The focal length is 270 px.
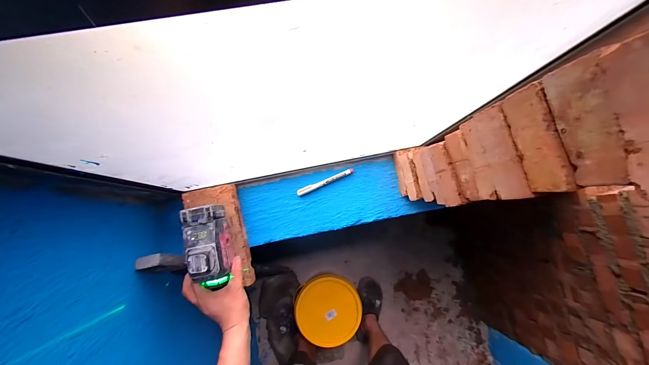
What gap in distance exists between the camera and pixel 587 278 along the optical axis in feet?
2.383

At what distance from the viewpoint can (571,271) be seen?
0.773 metres

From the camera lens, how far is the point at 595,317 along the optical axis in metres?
0.721

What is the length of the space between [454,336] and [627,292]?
0.750 metres

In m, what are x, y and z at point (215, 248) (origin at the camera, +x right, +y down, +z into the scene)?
(-0.188, 0.114, 0.472)

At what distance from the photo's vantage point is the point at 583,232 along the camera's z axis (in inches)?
27.59

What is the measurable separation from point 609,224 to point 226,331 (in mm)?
858

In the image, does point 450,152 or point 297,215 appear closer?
point 450,152

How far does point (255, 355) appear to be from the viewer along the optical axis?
1148 millimetres

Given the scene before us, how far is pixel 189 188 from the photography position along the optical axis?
0.578 meters

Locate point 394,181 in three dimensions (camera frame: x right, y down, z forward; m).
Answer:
(0.169, -0.003, 0.658)

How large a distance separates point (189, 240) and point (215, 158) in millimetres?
164

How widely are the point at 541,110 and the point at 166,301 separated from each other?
688 mm

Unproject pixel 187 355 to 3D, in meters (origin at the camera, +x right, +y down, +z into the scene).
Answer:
(-0.293, 0.369, 0.586)

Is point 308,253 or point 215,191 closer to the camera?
point 215,191

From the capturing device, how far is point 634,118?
0.587 feet

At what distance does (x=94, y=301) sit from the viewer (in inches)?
15.24

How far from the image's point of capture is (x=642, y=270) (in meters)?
0.592

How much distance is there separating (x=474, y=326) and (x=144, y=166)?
1.431 meters

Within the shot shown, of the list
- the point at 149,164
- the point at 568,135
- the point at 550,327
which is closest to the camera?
the point at 568,135

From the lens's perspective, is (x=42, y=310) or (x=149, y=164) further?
(x=149, y=164)

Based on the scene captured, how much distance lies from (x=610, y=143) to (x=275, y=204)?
55.1cm

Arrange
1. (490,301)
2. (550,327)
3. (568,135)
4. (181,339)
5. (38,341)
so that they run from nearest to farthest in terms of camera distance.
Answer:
(568,135) < (38,341) < (181,339) < (550,327) < (490,301)
